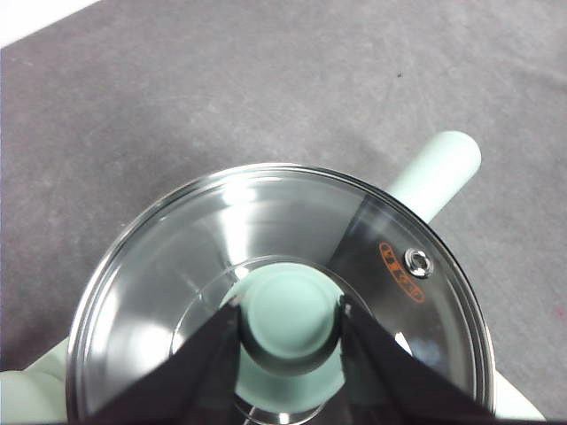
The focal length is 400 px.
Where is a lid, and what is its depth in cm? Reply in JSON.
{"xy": [335, 236], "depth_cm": 18.8}
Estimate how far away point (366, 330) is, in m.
0.097
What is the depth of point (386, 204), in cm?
18.3
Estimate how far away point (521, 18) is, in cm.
45.9
